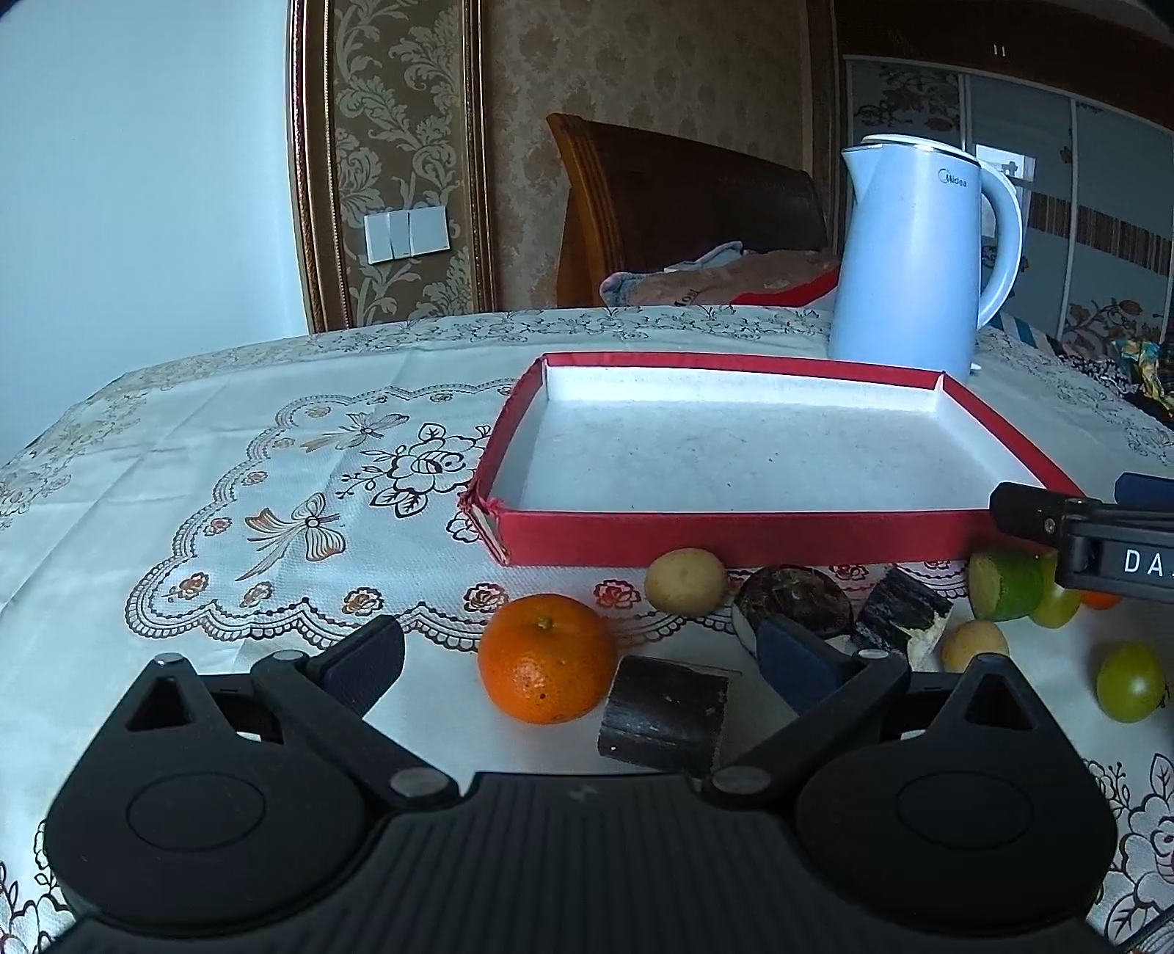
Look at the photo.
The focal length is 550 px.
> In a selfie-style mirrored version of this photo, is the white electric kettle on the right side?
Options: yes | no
no
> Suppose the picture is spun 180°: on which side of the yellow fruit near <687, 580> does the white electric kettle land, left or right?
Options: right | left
left
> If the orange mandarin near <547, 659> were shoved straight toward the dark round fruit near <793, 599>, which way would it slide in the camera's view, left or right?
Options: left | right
right
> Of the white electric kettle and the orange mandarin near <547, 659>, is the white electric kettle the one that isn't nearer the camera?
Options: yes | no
yes
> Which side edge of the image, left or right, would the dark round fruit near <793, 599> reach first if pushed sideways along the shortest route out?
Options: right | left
right
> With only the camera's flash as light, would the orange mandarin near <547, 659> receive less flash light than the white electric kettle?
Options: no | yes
no
